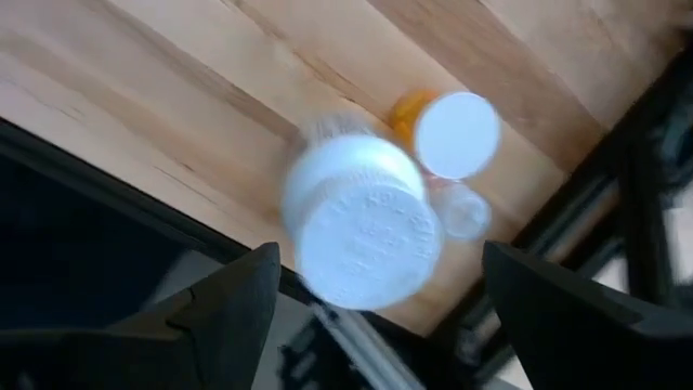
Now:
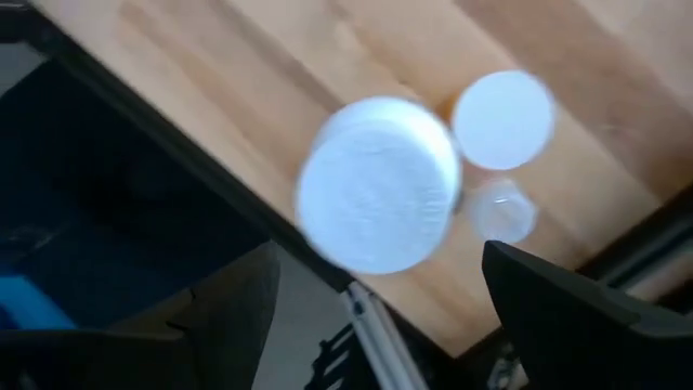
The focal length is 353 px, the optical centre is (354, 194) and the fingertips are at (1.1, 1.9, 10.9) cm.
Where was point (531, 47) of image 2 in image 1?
[457, 55]
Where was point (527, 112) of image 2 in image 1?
[477, 127]
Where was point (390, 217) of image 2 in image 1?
[387, 252]
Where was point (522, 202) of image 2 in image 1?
[477, 201]
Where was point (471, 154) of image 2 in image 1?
[433, 169]
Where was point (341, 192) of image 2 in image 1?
[341, 245]
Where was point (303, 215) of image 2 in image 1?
[304, 268]
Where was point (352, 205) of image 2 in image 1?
[351, 251]
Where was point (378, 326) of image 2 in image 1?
[356, 329]
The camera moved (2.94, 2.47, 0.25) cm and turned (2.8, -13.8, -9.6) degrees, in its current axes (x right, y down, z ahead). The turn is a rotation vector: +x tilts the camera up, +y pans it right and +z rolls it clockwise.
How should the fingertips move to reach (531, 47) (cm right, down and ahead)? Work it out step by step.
Match in image 1: (457, 55)
Lens distortion: small
Corrected for the turn = (457, 55) rotated by (-2.8, 13.8, 9.6) degrees = (579, 88)
Disparity in x = 579 - 531 = 48 px
Pixels from centre = 579 - 354 = 225 px
Depth = (focal length * move right - pixels from centre * move ahead) / disparity = (353 * 2.94 - 225 * 0.25) / 48 = (1037.82 - 56.25) / 48 = 981.57 / 48 = 20.4 cm
Right of the camera: about 10.3 cm
Down from the camera: about -8.7 cm
From the fingertips = (right, down, depth) - fingertips = (10.3, -8.7, 20.4) - (1.1, 1.9, 10.9) = (9.2, -10.6, 9.5) cm
Would closing now pinch that exact spot? no
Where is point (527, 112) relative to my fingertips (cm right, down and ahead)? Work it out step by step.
Match in image 1: (477, 127)
Lens distortion: small
Corrected for the turn = (477, 127) rotated by (-2.8, 13.8, 9.6) degrees = (591, 169)
Disparity in x = 591 - 527 = 64 px
Pixels from centre = 591 - 354 = 237 px
Depth = (focal length * move right - pixels from centre * move ahead) / disparity = (353 * 2.94 - 237 * 0.25) / 64 = (1037.82 - 59.25) / 64 = 978.57 / 64 = 15.3 cm
Right of the camera = (x - centre x) * depth / focal length = (527 - 354) * 15.3 / 353 = 7.5 cm
Down from the camera = (y - centre y) * depth / focal length = (112 - 194) * 15.3 / 353 = -3.6 cm
From the fingertips = (right, down, depth) - fingertips = (7.5, -3.6, 15.3) - (1.1, 1.9, 10.9) = (6.4, -5.5, 4.4) cm
Would closing now pinch that exact spot? no
